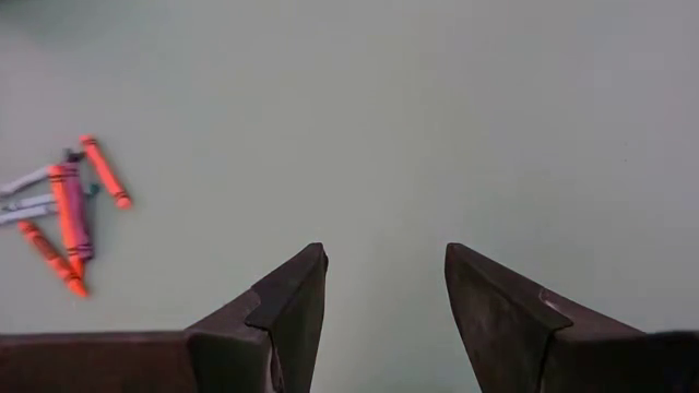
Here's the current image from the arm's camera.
> To come in line with the gripper, should the pink-purple crayon at 71,165 be moved right or left in this photo?
right
> Estimate from the photo: is the crayon group at 61,202 more than 0.6 metres from the gripper's fingertips in a straight line?
no
